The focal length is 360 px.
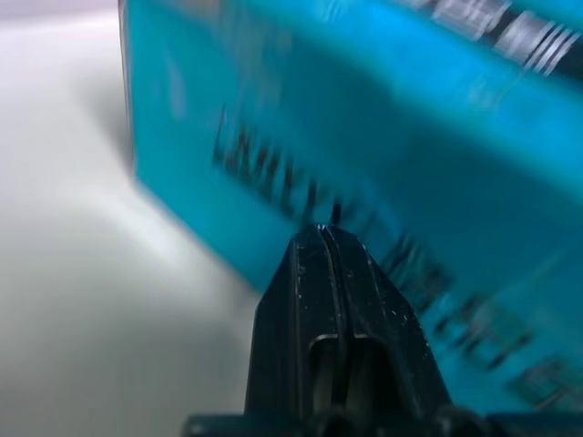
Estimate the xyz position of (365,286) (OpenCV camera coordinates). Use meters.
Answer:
(0.014, 0.013, 0.068)

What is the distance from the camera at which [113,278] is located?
0.416 feet

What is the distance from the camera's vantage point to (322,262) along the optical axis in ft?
0.239

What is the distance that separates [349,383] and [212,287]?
8.2 centimetres

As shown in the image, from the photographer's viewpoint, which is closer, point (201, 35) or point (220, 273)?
point (201, 35)

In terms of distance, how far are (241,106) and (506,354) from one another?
0.299 ft

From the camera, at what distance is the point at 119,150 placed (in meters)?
0.167

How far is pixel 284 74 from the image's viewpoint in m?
0.086

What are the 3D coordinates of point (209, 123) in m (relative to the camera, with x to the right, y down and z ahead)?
(-0.025, -0.029, 0.109)

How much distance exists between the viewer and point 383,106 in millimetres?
72

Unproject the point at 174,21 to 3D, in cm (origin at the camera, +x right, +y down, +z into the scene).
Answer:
(-3.3, -5.5, 9.9)

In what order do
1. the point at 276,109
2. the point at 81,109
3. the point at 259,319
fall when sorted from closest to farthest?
1. the point at 259,319
2. the point at 276,109
3. the point at 81,109

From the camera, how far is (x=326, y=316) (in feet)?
0.201

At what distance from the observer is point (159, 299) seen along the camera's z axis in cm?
12.6

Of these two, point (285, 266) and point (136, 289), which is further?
point (136, 289)

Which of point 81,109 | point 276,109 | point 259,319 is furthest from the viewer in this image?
point 81,109

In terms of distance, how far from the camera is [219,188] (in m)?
0.122

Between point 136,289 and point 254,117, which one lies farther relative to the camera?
point 136,289

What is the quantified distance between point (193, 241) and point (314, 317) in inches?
3.78

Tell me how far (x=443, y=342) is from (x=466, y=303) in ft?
0.050

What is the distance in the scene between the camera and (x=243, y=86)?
9.5 cm
